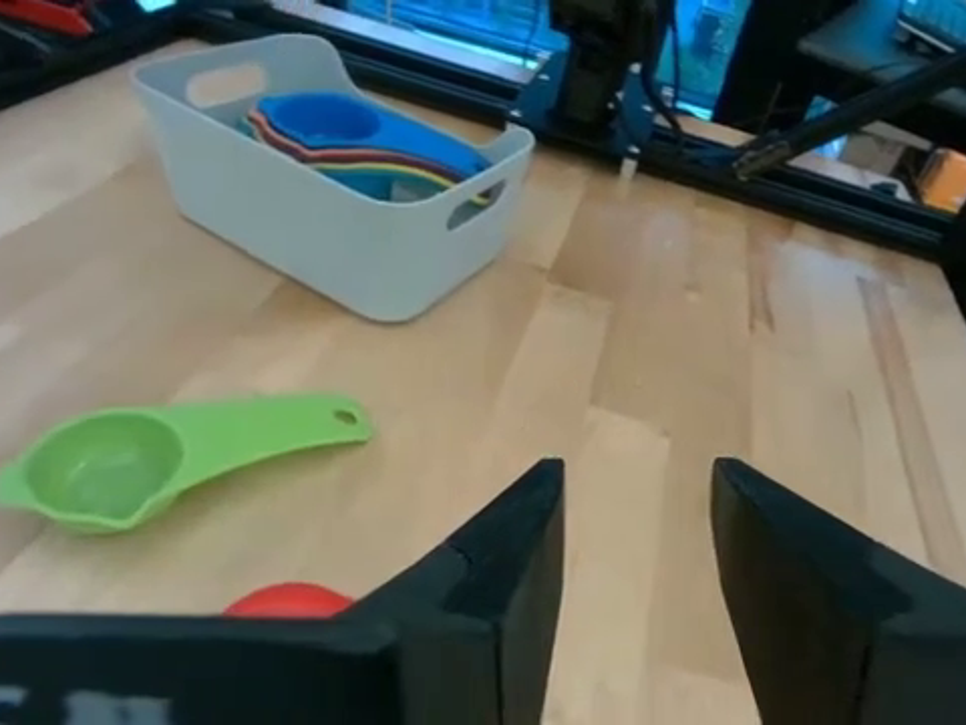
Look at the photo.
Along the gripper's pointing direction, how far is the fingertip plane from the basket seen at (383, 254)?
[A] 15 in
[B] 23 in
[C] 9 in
[C] 9 in
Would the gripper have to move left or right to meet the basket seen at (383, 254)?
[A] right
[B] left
[B] left
